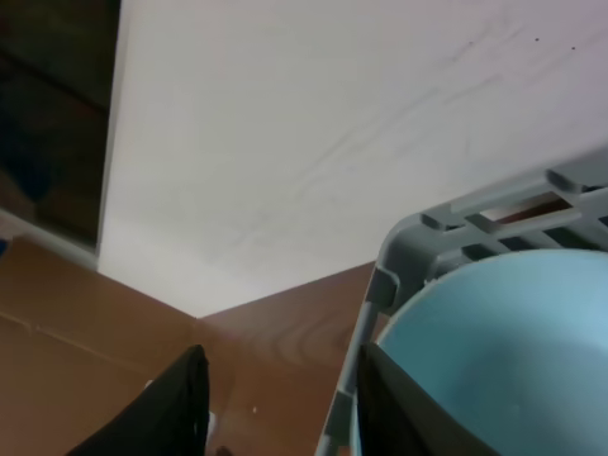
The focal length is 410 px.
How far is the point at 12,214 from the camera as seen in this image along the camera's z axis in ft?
3.877

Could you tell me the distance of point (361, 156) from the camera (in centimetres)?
36.9

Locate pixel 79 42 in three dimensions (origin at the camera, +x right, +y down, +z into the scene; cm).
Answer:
(-79.9, -66.1, 139.0)

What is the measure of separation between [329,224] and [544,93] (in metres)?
0.271

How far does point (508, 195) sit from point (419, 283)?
10.5 cm

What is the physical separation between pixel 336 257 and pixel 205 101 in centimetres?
28.0

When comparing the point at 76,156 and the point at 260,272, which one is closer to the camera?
the point at 260,272

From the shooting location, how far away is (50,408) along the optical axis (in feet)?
3.575

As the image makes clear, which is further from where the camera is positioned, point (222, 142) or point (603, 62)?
point (222, 142)

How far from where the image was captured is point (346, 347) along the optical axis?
49.2 cm

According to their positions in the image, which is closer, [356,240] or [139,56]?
[139,56]

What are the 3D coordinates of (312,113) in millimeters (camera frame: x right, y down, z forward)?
(6, -95, 343)

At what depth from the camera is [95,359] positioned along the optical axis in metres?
1.180

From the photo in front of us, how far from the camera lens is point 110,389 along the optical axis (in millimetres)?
1177

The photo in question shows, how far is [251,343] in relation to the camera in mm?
779

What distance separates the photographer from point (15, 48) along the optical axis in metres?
1.334

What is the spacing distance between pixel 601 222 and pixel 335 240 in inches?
12.34
